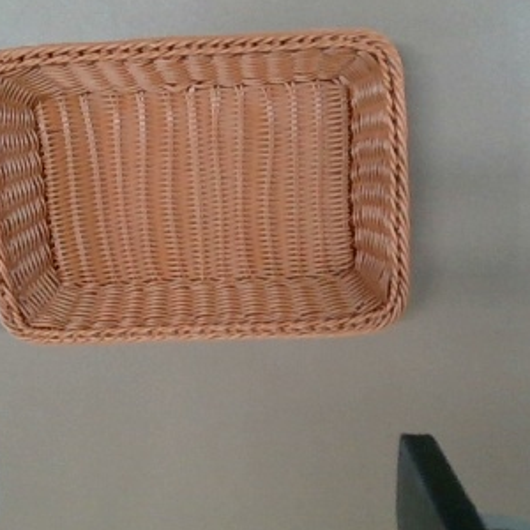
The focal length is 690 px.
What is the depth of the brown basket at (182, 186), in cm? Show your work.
Real size ≈ 24.2 cm
Edges: (184, 39), (198, 336)
Apparent size = √((198 - 184)² + (336 - 39)²) = 297 px
Distance from the camera = focal length × real size / apparent size = 690 × 24.2 / 297 = 56.2 cm
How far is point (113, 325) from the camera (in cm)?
58.2
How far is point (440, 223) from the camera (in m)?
0.612
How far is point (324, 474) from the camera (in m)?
0.654
